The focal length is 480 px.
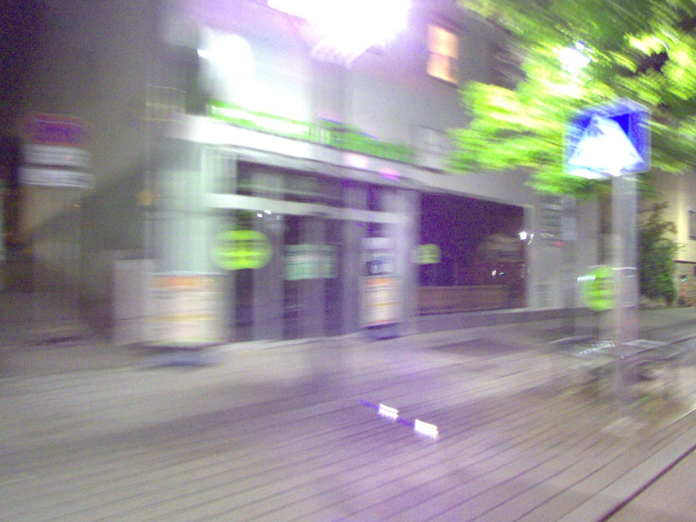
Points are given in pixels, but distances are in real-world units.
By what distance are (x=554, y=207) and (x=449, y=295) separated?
186 inches

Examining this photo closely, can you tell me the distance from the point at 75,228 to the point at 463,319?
10.1 metres

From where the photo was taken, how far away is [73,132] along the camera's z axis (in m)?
6.73

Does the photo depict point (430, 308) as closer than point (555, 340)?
No

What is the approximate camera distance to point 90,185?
11.2 metres

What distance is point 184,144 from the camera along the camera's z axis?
676 centimetres

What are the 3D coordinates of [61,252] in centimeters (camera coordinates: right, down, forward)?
(-827, -24, 1414)

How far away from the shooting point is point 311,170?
830 cm

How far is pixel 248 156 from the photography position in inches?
292

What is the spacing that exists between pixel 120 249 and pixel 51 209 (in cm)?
1025

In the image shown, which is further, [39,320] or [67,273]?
[67,273]

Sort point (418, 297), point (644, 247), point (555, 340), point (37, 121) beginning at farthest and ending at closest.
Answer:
1. point (644, 247)
2. point (418, 297)
3. point (555, 340)
4. point (37, 121)

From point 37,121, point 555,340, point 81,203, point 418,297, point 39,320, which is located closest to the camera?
point 37,121

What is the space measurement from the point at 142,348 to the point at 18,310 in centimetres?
350

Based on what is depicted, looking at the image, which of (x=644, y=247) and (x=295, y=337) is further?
(x=644, y=247)

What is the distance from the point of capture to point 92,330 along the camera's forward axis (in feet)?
24.9

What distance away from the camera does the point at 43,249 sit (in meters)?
17.0

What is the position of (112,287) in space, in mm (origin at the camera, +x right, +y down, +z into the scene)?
(-3845, 428, 7996)

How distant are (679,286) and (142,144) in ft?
65.7

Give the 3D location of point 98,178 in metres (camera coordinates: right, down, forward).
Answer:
(-5.41, -1.73, 10.61)

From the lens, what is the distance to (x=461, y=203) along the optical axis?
14.0 meters

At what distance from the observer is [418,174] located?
31.7 ft

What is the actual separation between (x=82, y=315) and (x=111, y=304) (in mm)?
919
